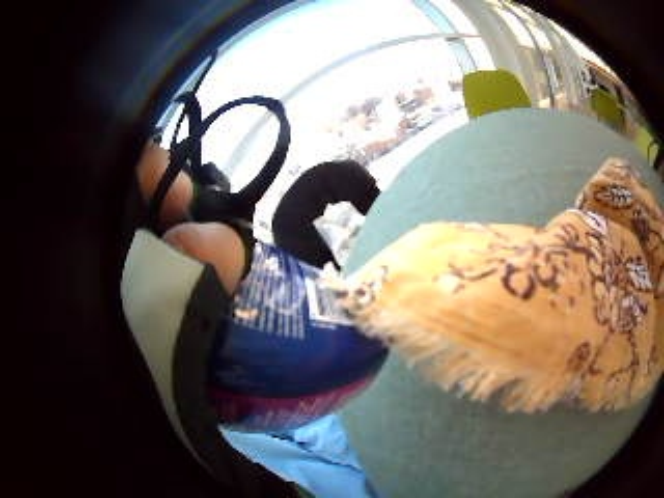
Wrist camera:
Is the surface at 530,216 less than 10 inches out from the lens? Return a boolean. True
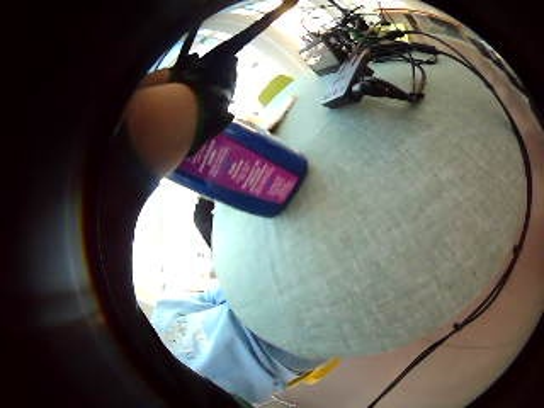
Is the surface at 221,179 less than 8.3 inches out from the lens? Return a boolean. True
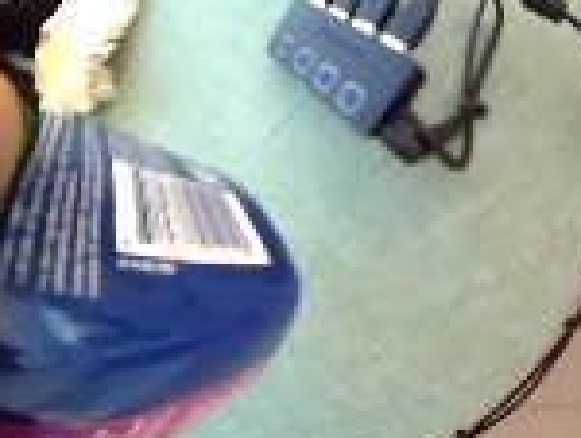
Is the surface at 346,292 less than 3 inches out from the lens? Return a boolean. False
